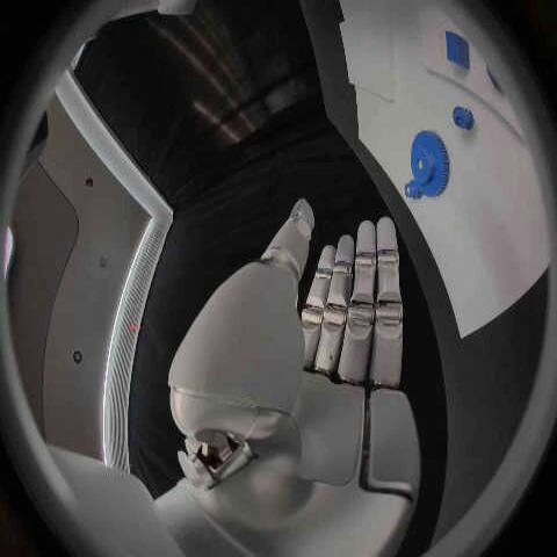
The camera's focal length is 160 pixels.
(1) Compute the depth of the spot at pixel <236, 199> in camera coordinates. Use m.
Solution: 1.076 meters from the camera.
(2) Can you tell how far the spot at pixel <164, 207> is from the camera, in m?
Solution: It's about 1.688 meters away.
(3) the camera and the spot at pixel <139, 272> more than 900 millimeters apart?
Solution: Yep
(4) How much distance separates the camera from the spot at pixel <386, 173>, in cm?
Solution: About 22.5 centimeters.
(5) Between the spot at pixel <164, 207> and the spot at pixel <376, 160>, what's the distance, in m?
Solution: Around 2.327 meters, point to point.
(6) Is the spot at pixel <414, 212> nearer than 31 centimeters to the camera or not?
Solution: Yep
